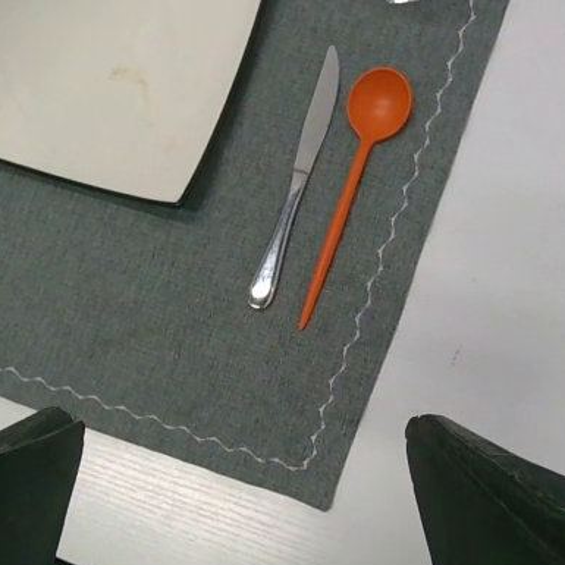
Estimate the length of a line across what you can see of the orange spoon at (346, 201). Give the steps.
True size: about 17.4 cm
Edge pixels: (305, 326), (391, 69)
Apparent size = sqrt((391 - 305)^2 + (326 - 69)^2) = 271 px
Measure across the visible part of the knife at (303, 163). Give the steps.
True size: about 18.1 cm
Edge pixels: (256, 309), (338, 56)
Apparent size = sqrt((338 - 256)^2 + (309 - 56)^2) = 266 px
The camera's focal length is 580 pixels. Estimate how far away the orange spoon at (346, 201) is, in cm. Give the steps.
Depth = focal length * true size / apparent size = 580 * 17.4 / 271 = 37.2 cm
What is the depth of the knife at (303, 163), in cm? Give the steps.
Depth = focal length * true size / apparent size = 580 * 18.1 / 266 = 39.5 cm
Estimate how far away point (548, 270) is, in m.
0.353
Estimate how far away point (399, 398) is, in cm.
36.1
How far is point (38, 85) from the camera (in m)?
0.417
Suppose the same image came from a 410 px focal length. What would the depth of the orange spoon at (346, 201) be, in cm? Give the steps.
Depth = focal length * true size / apparent size = 410 * 17.4 / 271 = 26.3 cm
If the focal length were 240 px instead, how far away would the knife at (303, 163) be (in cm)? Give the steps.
Depth = focal length * true size / apparent size = 240 * 18.1 / 266 = 16.3 cm
